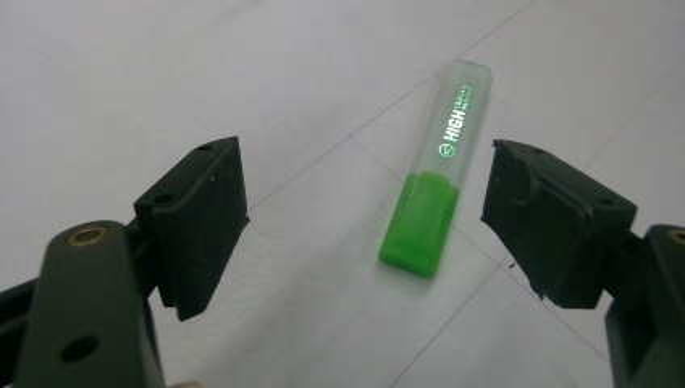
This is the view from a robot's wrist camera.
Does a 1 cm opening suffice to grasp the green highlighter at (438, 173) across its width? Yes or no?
no
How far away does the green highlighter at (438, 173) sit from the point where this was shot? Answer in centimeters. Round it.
roughly 16 cm
